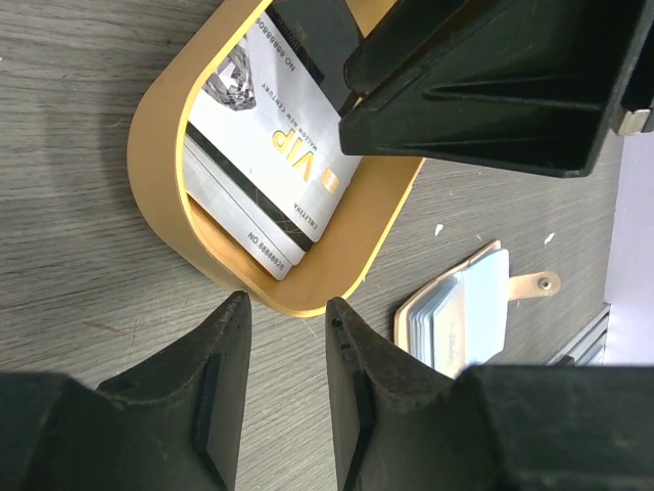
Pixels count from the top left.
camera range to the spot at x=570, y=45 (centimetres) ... 13.0
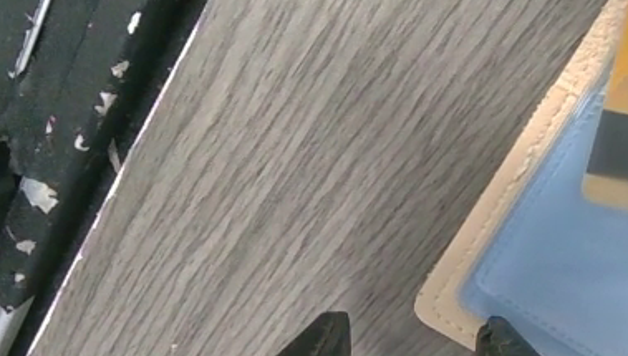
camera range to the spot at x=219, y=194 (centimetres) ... 15.8
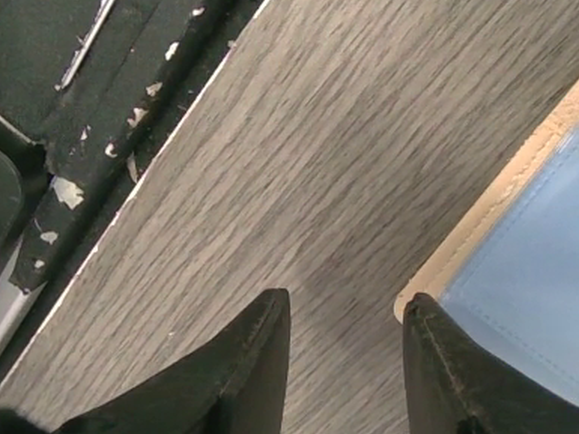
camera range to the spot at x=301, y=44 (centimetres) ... 14.0
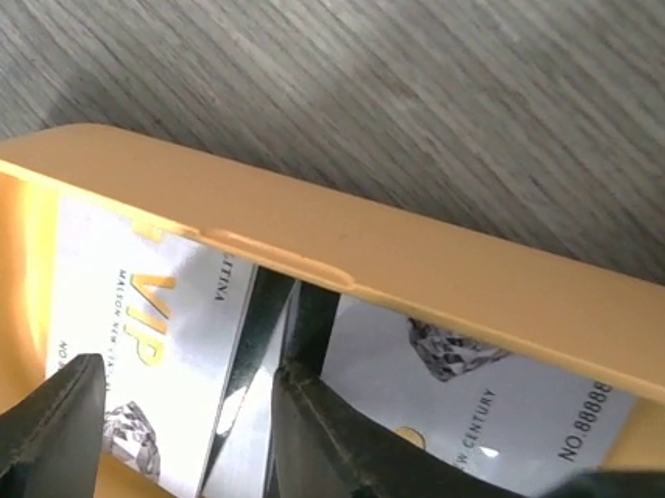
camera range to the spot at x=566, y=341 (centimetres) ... 9.5
